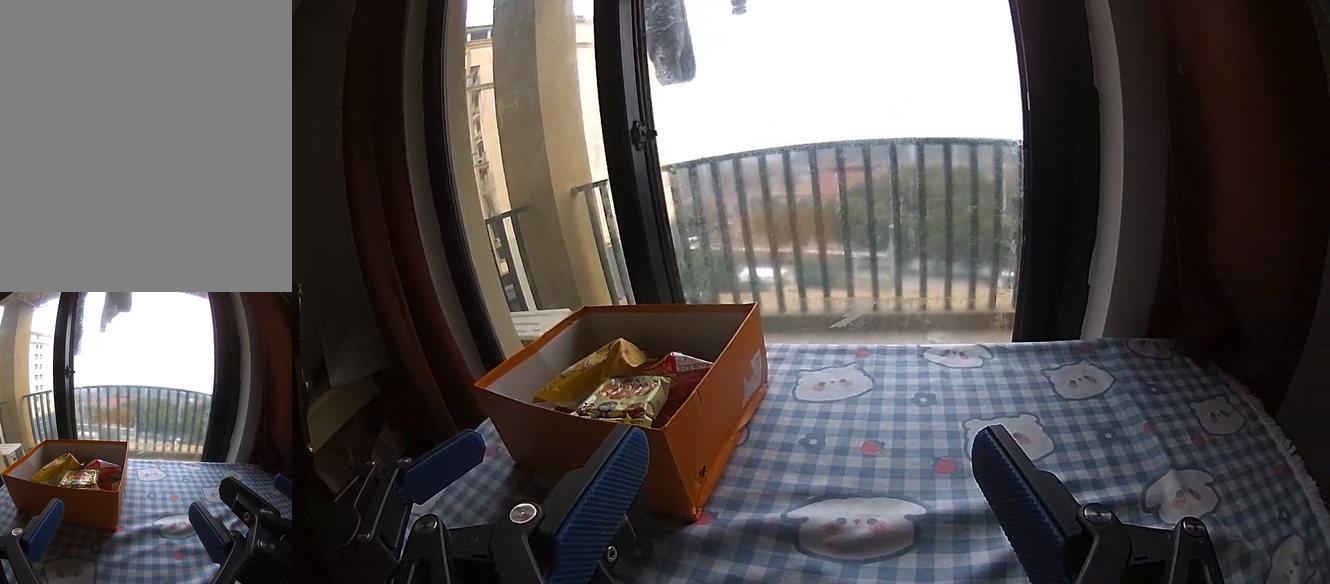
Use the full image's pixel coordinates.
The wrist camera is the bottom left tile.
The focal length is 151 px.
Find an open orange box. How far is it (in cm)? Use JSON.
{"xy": [75, 507], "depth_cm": 26.9}
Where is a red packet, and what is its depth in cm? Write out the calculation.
Location: (103, 468)
Edges: (86, 465), (115, 474)
Size in the image = sqrt((115 - 86)^2 + (474 - 465)^2) = 30 px
Physical size: about 7.6 cm
Distance = focal length * physical size / size in the image = 151 * 7.6 / 30 = 38.3 cm
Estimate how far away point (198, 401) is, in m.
0.655
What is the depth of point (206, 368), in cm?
56.8
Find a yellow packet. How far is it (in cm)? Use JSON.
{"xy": [56, 469], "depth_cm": 35.4}
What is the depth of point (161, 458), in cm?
78.9
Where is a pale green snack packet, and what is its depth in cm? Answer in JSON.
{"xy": [79, 479], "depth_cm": 31.2}
